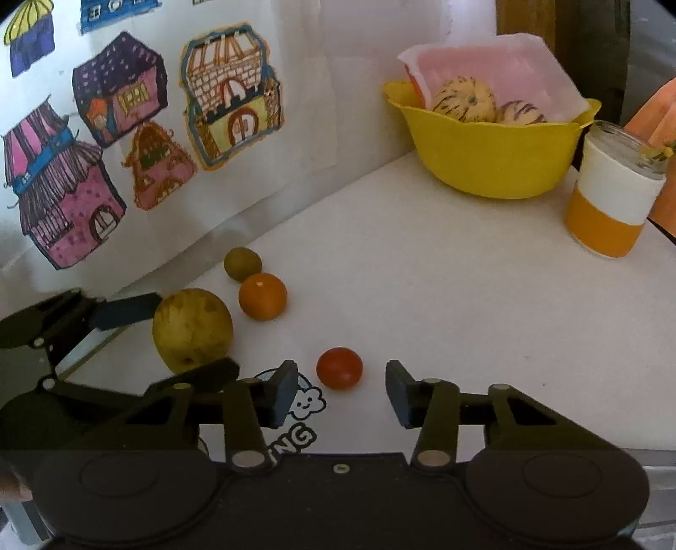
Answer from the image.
Prompt: In a left-right mirrored copy of the photo, which side of the small red tomato at <339, 365> is the bigger yellow-green oval fruit at <191, 321> on, left or right?
A) left
B) right
Response: B)

Prompt: Suppose the bigger yellow-green oval fruit at <191, 321> gets towed away from the small red tomato at <339, 365>. Which side of the bigger yellow-green oval fruit at <191, 321> is at the back, left or right?
A) left
B) right
Response: B)

